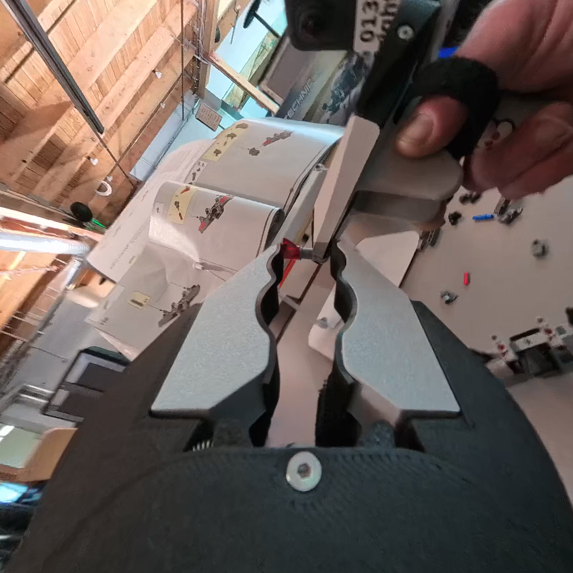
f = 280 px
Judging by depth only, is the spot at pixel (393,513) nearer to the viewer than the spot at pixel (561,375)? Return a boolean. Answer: True
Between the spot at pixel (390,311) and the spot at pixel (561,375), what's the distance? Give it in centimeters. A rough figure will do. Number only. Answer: 21
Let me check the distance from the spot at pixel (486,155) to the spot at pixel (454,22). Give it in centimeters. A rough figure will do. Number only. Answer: 9
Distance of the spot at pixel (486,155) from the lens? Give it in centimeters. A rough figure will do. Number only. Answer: 14
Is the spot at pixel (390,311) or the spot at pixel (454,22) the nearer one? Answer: spot at pixel (390,311)
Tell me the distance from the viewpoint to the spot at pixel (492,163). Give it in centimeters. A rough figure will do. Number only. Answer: 14
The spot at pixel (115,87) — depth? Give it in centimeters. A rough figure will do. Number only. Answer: 499
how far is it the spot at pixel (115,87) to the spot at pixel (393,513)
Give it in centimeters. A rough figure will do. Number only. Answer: 672
